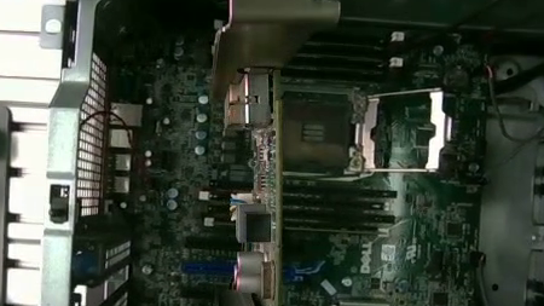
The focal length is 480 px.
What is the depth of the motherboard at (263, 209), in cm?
39.5
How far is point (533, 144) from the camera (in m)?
0.399
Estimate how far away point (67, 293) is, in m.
0.244
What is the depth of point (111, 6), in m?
0.286
